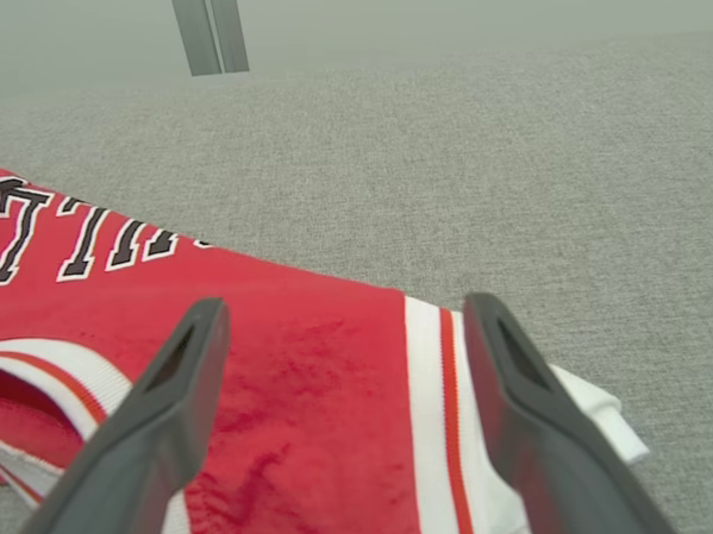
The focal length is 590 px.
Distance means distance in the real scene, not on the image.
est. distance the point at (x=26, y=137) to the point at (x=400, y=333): 30.7 cm.
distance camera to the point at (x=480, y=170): 29.0 cm.
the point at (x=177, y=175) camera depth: 30.1 cm.
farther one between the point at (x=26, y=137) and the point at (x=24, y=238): The point at (x=26, y=137).
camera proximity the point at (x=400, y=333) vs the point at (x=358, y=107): The point at (x=400, y=333).
